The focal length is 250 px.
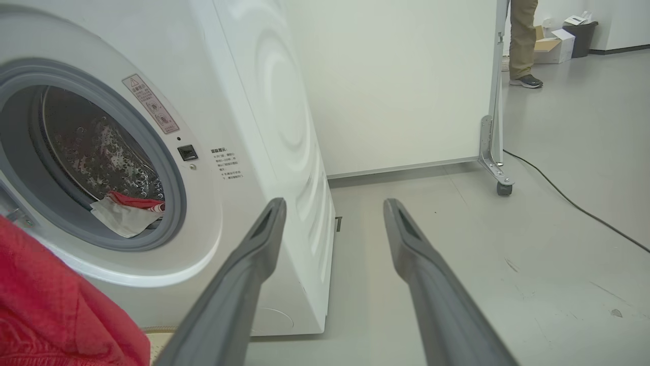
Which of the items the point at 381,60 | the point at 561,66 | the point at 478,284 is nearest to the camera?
the point at 478,284

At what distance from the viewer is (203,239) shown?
0.432 m

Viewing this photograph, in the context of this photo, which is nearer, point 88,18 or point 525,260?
point 88,18

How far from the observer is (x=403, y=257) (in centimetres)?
8.5

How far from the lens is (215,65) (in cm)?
27.3

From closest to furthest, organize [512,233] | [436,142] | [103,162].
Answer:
1. [103,162]
2. [512,233]
3. [436,142]

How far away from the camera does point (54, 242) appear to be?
0.474 m

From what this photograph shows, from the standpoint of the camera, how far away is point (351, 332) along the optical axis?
0.564 m

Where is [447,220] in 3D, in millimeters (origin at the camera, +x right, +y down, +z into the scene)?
(404, 59, 799)

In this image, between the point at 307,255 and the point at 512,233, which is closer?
the point at 307,255

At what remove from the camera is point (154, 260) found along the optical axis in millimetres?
478

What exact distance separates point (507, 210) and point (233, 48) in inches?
34.24

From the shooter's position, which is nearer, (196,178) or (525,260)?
(196,178)

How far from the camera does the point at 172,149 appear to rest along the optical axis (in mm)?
347

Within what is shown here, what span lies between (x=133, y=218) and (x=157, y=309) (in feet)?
0.667

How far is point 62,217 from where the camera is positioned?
45.0cm

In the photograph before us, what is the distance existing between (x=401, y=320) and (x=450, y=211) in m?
0.440

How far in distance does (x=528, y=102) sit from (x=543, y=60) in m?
1.408

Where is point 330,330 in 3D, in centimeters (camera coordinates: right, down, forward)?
(2.0, 29.9, 58.1)

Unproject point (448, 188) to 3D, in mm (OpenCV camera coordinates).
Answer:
(481, -52, 944)

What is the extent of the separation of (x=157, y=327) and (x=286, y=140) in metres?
0.529

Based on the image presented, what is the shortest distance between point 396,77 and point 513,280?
681 mm

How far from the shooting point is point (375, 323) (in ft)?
1.870
